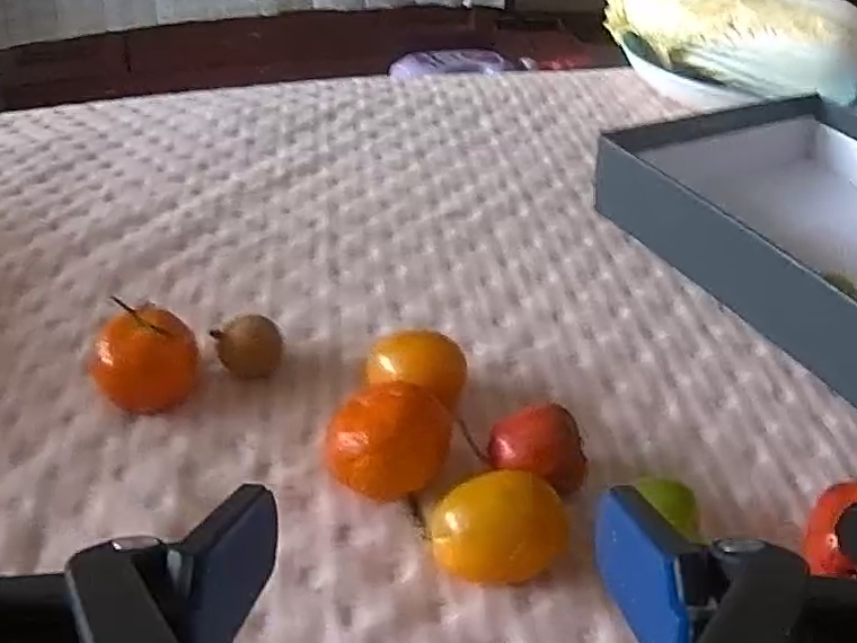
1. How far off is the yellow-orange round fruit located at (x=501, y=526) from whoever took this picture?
~22.4 cm
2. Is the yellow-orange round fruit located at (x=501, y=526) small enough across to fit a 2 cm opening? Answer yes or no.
no
